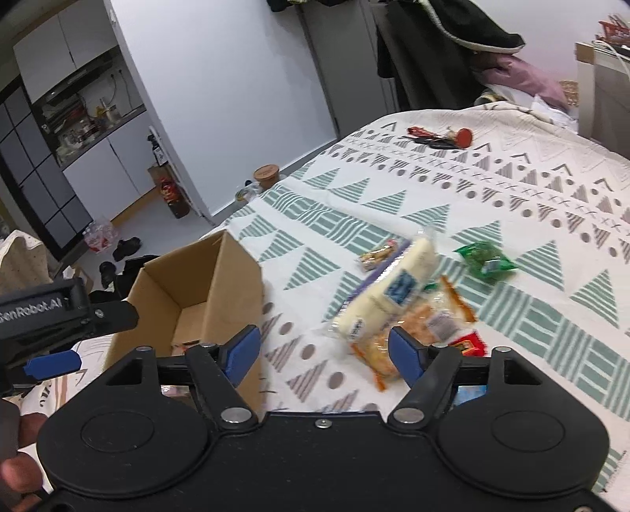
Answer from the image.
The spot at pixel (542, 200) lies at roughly 32.2cm from the camera.
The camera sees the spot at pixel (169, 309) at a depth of 36.5cm.
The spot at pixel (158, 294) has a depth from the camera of 35.6cm.
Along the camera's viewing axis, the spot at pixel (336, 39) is 117.0cm out.
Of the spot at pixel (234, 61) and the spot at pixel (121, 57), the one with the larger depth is the spot at pixel (121, 57).
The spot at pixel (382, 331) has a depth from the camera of 24.0cm.
